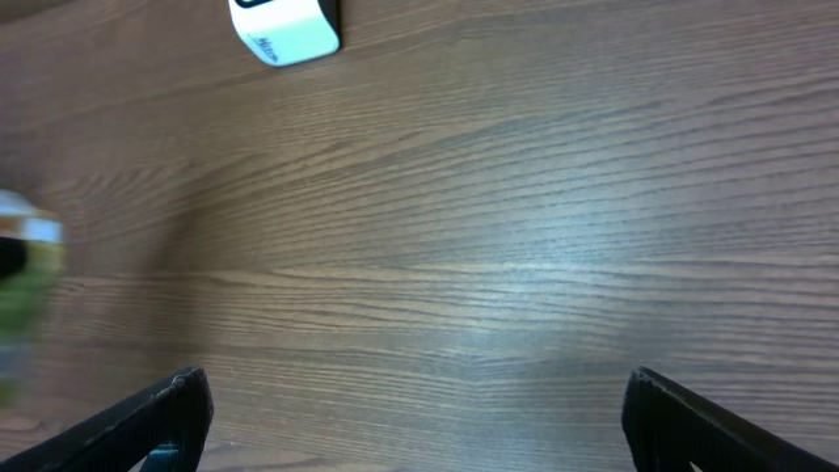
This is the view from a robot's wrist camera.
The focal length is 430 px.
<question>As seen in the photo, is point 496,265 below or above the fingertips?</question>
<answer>Point 496,265 appears above the fingertips in the photo.</answer>
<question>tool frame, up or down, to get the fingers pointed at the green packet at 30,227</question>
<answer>It's down.</answer>
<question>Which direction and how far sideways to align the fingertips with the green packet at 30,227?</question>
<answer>Probably 24.6 centimeters to the left.</answer>
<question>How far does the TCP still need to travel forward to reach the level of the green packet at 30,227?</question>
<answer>The green packet at 30,227 is 17.2 centimeters ahead.</answer>
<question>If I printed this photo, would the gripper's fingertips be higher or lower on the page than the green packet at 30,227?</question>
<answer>In the photo, the gripper's fingertips appear lower than the green packet at 30,227.</answer>
